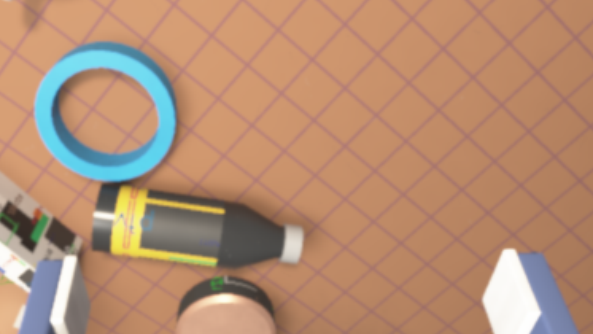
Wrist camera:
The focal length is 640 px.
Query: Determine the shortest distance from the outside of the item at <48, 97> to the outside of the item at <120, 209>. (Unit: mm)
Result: 4 mm.
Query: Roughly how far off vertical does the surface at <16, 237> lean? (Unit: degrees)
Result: 0°.
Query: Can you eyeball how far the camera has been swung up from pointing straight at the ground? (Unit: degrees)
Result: 27°.
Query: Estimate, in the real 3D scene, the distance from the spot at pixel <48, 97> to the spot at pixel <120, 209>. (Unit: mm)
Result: 93 mm.
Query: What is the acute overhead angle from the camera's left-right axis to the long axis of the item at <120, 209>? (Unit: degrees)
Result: 12°.
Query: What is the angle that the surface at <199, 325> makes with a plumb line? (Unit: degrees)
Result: 90°.
